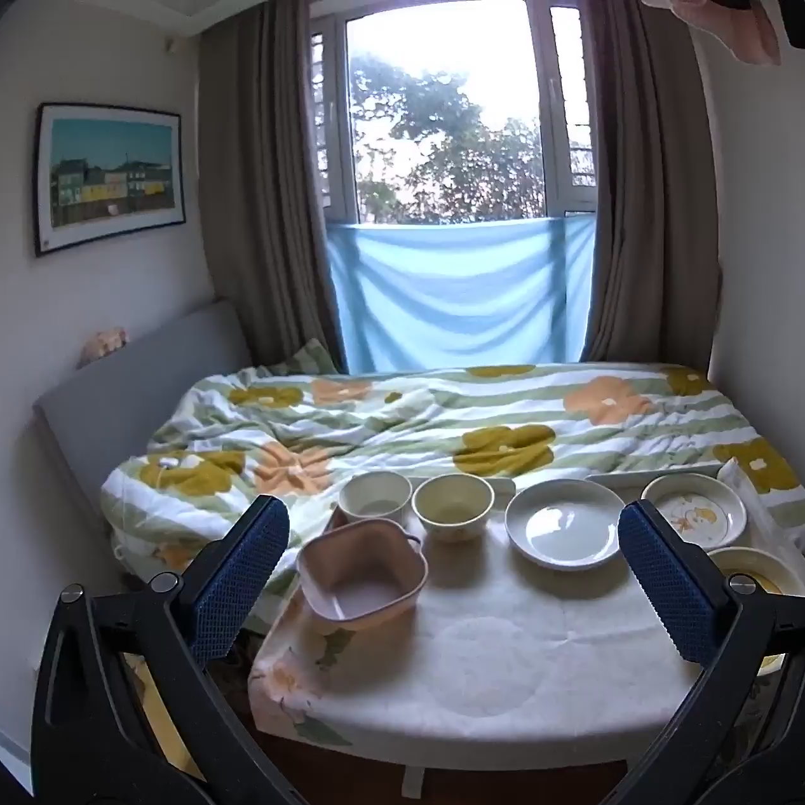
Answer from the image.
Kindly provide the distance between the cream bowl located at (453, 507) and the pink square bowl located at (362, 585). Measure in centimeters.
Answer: 18.1 cm.
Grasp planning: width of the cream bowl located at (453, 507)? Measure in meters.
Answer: 0.114 m.
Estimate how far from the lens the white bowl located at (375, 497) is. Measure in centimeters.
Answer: 59.7 cm.
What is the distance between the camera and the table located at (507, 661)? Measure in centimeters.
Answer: 34.3 cm.
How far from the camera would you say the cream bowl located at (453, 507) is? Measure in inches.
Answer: 22.4 in.
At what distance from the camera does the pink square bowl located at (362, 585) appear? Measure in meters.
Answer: 0.461 m.
